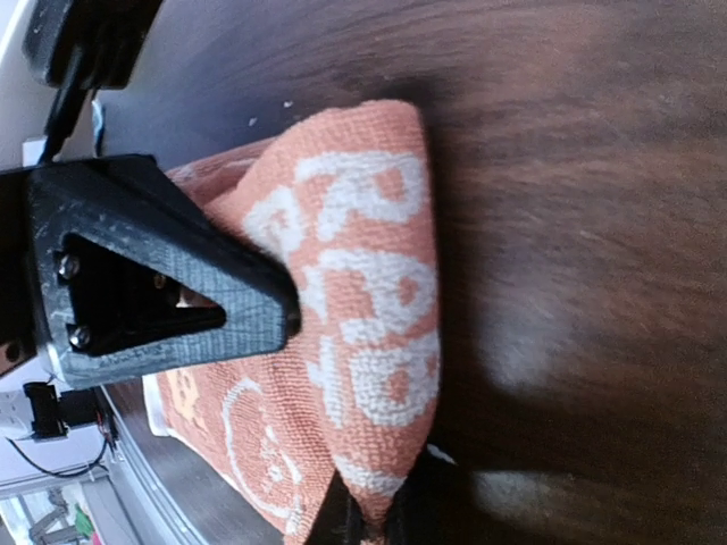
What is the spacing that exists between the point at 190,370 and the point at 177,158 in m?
0.111

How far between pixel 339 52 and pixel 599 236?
0.085 meters

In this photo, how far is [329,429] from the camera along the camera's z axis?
73 millimetres

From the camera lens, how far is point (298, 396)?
0.093m

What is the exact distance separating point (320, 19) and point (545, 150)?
8.3cm

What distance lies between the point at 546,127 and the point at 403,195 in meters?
0.031

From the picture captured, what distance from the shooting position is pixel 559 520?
0.066 meters

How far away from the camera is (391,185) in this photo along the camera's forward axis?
2.73 inches

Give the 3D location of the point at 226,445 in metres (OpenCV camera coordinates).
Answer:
(-0.052, 0.064, 0.124)

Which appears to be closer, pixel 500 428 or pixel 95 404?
pixel 500 428

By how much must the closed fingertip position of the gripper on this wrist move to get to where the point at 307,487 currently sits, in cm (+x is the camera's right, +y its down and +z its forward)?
(-1.9, 0.5, 0.1)

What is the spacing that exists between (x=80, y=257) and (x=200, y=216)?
3.6 centimetres

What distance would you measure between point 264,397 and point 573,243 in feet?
0.290

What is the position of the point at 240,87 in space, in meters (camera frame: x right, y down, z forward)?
(-0.051, -0.072, 0.135)

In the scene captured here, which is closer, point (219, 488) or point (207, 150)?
point (207, 150)

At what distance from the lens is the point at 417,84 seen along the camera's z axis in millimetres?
83

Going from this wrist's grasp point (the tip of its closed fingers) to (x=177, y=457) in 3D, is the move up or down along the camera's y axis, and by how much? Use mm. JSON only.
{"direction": "down", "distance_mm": 81}

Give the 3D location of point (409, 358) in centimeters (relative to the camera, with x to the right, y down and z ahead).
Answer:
(0.7, 1.6, 6.9)

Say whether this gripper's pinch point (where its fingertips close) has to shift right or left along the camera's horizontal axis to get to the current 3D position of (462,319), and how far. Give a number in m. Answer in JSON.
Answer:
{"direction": "right", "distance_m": 0.019}

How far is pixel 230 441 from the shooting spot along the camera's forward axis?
0.395 feet

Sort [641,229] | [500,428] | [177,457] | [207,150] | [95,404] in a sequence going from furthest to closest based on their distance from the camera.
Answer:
[95,404] → [177,457] → [207,150] → [500,428] → [641,229]

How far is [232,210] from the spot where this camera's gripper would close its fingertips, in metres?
0.078

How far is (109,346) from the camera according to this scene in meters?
0.091

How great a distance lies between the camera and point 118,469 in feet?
1.599

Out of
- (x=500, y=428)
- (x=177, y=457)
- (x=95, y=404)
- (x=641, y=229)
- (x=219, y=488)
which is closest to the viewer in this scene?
(x=641, y=229)

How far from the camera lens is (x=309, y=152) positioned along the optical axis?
0.073 meters
